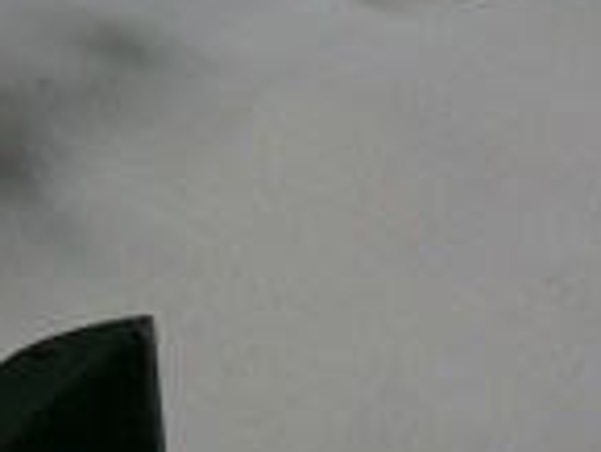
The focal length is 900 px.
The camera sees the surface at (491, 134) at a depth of 10.6 in.
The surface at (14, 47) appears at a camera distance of 18.5 in.
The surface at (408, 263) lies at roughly 9.7 in from the camera.
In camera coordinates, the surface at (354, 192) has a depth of 10.9 in.
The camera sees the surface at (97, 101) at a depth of 15.5 in.
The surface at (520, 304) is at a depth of 8.5 in.
